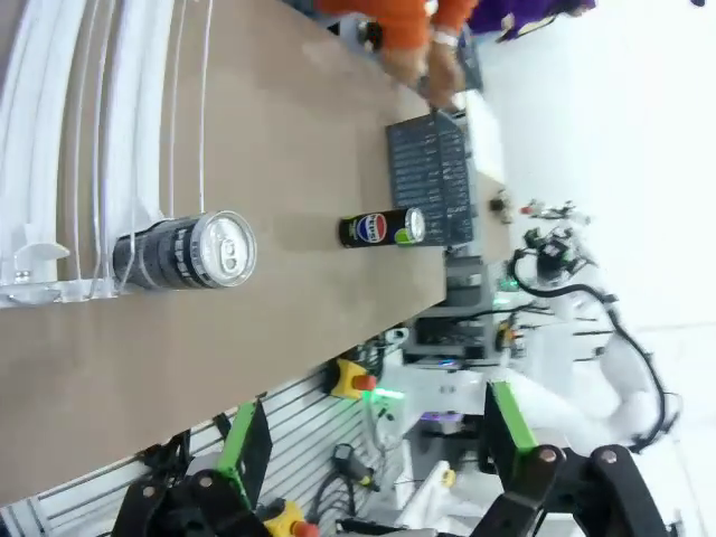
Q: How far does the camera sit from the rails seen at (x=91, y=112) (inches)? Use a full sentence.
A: The rails seen at (x=91, y=112) is at a depth of 11.6 in.
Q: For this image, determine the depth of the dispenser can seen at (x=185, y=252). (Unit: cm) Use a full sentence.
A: The distance from the camera to the dispenser can seen at (x=185, y=252) is 26.2 cm.
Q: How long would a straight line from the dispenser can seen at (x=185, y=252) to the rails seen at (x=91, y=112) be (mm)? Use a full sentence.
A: The direct distance between the dispenser can seen at (x=185, y=252) and the rails seen at (x=91, y=112) works out to 197 mm.
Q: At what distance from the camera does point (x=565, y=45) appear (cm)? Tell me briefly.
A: Point (x=565, y=45) has a depth from the camera of 349.5 cm.
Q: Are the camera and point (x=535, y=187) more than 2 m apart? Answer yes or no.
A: Yes
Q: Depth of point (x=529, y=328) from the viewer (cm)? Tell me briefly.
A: The distance between the lens and point (x=529, y=328) is 312.4 cm.
